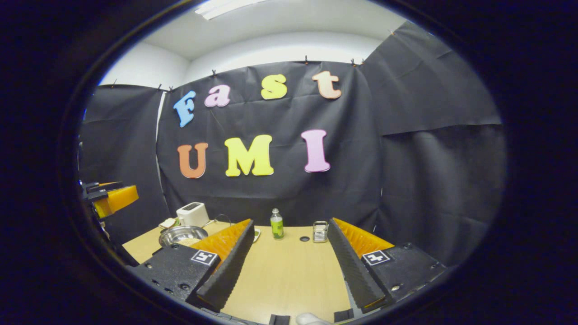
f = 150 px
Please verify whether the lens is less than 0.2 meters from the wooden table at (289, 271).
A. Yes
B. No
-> B. No
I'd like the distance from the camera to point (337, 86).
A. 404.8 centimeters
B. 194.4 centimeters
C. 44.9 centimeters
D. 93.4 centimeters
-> D. 93.4 centimeters
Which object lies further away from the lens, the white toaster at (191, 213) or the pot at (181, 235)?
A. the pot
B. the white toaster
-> B. the white toaster
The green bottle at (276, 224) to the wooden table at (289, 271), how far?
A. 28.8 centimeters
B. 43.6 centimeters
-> A. 28.8 centimeters
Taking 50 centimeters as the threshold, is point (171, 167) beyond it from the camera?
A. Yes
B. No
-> A. Yes
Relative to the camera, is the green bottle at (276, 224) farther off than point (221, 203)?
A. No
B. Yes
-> A. No
